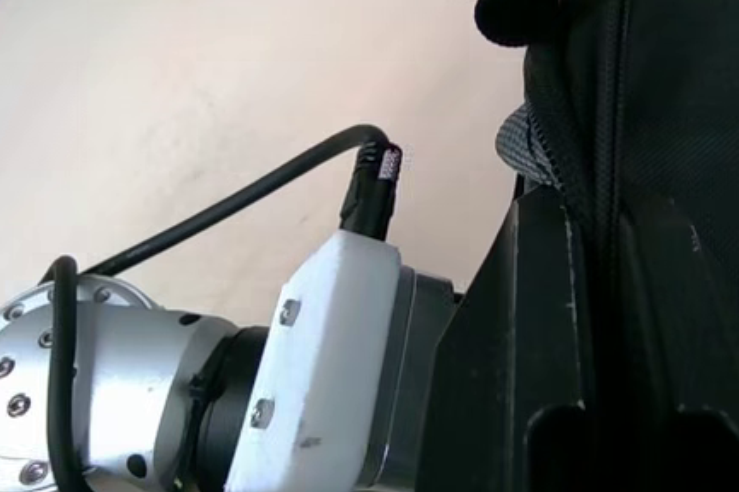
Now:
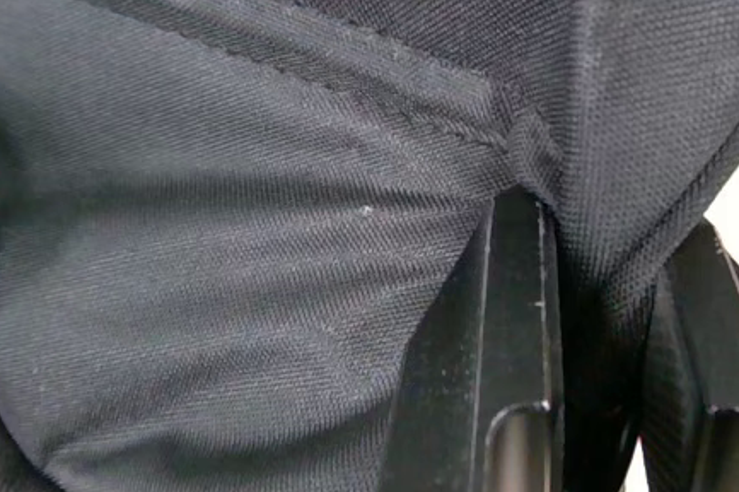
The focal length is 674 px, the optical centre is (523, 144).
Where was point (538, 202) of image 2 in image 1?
on the gripper
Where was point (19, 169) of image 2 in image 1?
out of view
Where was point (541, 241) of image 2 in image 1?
on the gripper
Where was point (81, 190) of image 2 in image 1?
out of view
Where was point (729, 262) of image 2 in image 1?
on the gripper
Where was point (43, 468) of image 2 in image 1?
out of view
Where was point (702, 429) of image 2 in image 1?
on the gripper
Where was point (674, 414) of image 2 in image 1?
on the gripper
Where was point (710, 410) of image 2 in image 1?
on the gripper
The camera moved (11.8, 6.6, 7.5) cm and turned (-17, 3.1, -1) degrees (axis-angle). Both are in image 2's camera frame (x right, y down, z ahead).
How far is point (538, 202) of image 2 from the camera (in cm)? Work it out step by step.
In image 1: it moves with the camera, so can't triangulate
Estimated depth ~ 7.8 cm
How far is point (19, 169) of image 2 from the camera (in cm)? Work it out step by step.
In image 1: out of view, so can't triangulate
Estimated depth ~ 11.5 cm
